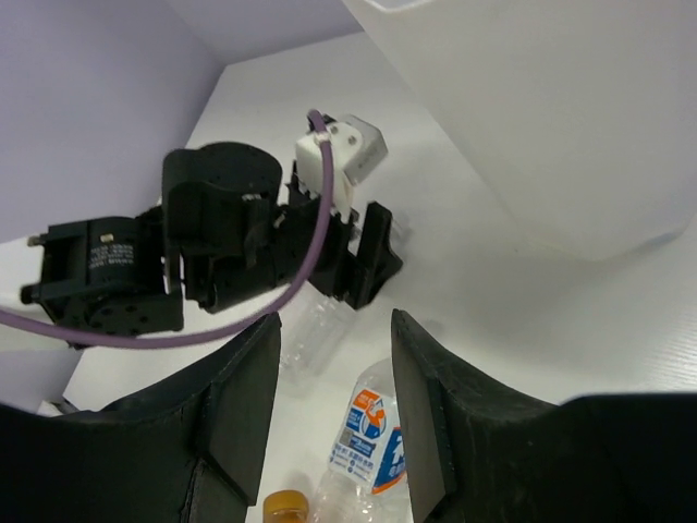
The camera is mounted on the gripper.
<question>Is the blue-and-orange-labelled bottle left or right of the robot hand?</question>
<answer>For the blue-and-orange-labelled bottle, it's right.</answer>
